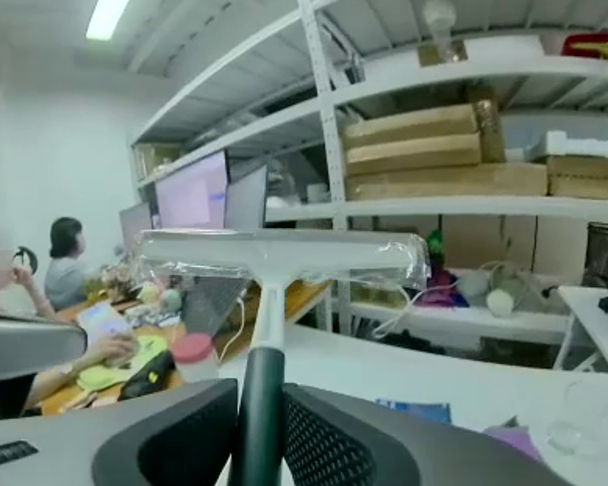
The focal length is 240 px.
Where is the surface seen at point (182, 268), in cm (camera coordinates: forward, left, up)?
(16.1, 9.2, -1.8)

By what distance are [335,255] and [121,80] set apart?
3324 millimetres

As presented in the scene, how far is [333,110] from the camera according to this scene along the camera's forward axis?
874 millimetres

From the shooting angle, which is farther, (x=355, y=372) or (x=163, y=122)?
(x=163, y=122)

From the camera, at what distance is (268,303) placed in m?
0.137

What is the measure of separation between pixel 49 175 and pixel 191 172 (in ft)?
6.393

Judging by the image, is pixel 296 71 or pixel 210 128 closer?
pixel 296 71

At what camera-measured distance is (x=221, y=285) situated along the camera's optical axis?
1.997 feet

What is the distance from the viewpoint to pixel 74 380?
33.7 centimetres

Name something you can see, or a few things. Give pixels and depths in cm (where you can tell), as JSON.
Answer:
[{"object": "squeegee", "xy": [278, 258], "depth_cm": 16.7}, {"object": "shelves", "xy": [499, 202]}, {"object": "table", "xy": [449, 375], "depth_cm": 38.7}]

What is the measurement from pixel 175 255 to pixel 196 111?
204.1cm

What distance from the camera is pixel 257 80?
1.434 m

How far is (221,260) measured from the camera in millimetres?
164

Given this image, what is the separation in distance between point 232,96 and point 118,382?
6.188 ft

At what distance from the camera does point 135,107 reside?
2.096m

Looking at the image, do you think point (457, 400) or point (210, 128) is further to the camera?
point (210, 128)

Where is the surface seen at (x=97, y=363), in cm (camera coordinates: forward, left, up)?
(39.7, 50.2, -29.6)

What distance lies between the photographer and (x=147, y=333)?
22.43 inches
